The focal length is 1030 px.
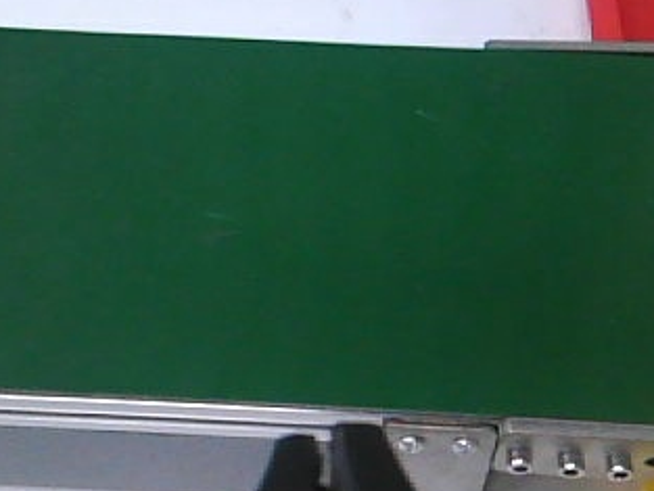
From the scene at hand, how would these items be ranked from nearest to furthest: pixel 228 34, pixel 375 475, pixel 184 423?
1. pixel 375 475
2. pixel 184 423
3. pixel 228 34

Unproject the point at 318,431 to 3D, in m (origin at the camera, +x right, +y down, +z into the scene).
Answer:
(-0.002, 0.054, 0.299)

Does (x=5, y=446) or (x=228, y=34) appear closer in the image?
(x=5, y=446)

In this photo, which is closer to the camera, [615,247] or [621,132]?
[615,247]

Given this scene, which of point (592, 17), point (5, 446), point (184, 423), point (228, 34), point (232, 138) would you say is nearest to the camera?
point (184, 423)

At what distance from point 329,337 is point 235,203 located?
0.06m

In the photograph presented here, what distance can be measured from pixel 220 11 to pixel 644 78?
21.4 centimetres

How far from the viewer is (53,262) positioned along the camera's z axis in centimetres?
32.5

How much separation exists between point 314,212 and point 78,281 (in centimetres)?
7.8

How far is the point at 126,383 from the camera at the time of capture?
301 mm

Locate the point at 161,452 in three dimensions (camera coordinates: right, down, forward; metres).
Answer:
(-0.051, 0.064, 0.322)

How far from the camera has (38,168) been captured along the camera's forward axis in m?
0.35

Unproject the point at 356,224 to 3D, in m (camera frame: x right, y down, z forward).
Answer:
(0.010, -0.007, 0.334)

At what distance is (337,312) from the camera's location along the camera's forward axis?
12.41 inches

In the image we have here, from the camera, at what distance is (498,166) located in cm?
34.9

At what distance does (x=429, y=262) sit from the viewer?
326 mm

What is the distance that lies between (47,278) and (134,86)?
0.274ft

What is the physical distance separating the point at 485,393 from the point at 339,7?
0.838 ft

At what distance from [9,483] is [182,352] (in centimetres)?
9.3

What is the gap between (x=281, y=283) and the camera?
0.32 metres

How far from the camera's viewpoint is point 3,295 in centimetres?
31.8

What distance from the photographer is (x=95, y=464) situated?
0.34 metres
